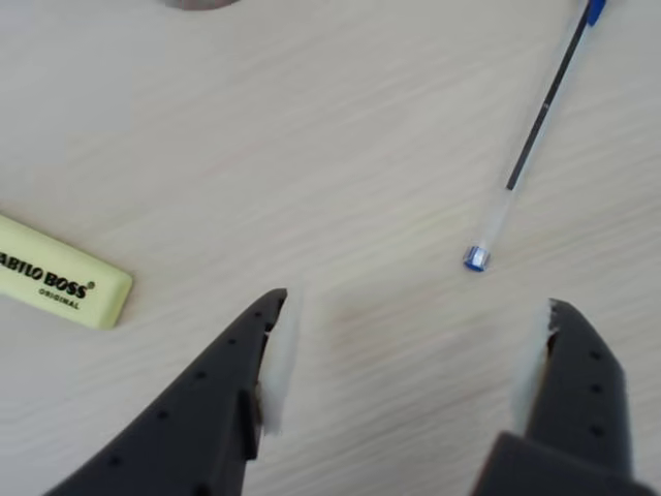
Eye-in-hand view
Tell me the distance from the viewpoint to the blue pen seen at (541, 115). Round it.

16cm

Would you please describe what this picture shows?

Two dark gripper fingers reach over a pale wood-look surface with a yellow highlighter on the left, a clear pen with blue ends at the upper right, and part of a dark rounded object at the top edge.

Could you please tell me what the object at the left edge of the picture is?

It is a pale yellow highlighter.

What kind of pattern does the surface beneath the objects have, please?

A faint, light wood grain

